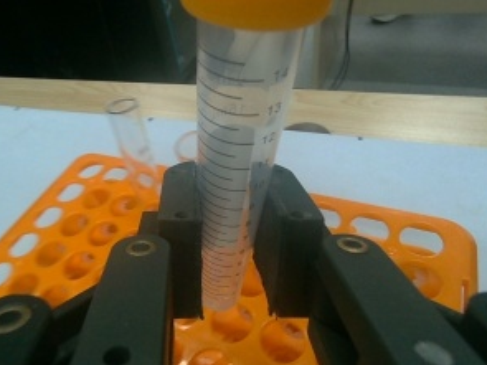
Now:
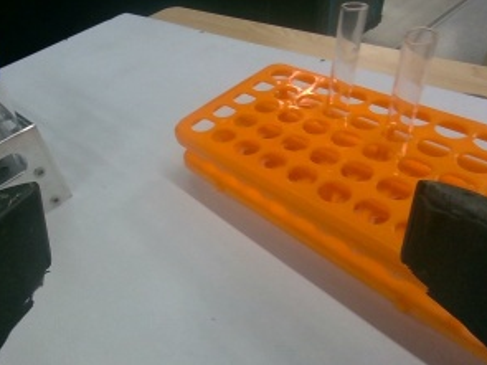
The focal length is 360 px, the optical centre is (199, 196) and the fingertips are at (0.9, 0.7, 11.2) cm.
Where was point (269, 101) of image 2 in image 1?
[80, 215]
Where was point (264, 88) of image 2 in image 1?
[72, 194]
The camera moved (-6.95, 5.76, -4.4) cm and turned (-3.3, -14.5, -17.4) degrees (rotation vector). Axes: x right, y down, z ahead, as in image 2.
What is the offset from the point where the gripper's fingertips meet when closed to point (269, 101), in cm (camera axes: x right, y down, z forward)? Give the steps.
Match in image 1: (80, 215)
Lens distortion: small
With the camera's turn undone = (80, 215) rotated by (3.3, 14.5, 17.4) degrees = (177, 173)
Disparity in x = 177 - 269 = -92 px
Pixels from centre = 177 - 199 = -22 px
Depth = (focal length × move right - pixels from centre × move ahead) / disparity = (360 × (-6.95) - (-22) × (-4.4)) / (-92) = (-2502 - 96.8) / (-92) = -2598.8 / (-92) = 28.2 cm
Right of the camera = (x - centre x) × depth / focal length = (269 - 199) × 28.2 / 360 = 5.5 cm
Down from the camera = (y - centre y) × depth / focal length = (101 - 196) × 28.2 / 360 = -7.4 cm
Offset = (right, down, depth) - fingertips = (5.5, -7.4, 28.2) - (0.9, 0.7, 11.2) = (4.6, -8.1, 17.0) cm
If I closed now, would that point be between the fingertips? no
